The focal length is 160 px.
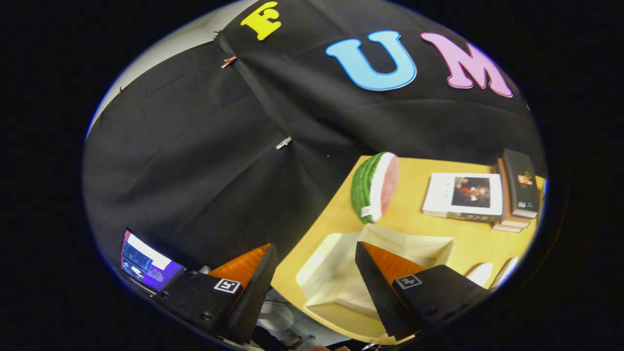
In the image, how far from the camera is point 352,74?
515 millimetres

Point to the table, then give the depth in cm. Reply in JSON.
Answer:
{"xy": [414, 224], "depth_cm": 41.4}

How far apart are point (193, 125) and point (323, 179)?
0.949 metres

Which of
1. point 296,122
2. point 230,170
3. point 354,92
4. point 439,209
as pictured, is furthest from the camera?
point 296,122

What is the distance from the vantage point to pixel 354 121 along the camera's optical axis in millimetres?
711

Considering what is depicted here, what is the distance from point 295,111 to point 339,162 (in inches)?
17.74

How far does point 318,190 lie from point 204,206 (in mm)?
809

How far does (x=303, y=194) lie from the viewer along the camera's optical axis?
1.117 metres

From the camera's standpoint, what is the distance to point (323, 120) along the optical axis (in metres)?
0.807

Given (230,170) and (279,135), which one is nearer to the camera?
(230,170)

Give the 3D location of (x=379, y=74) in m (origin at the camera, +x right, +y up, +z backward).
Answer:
(0.248, 0.487, -0.459)

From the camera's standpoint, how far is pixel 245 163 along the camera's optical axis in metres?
0.826

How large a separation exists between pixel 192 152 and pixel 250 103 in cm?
47.0

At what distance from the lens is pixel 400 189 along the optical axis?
551 mm

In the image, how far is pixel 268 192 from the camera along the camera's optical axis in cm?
93.5

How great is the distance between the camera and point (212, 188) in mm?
704

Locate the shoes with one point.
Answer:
(480,274)

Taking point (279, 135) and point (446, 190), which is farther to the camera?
point (279, 135)

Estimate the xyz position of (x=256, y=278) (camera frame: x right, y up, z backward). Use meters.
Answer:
(-0.038, -0.071, -0.079)
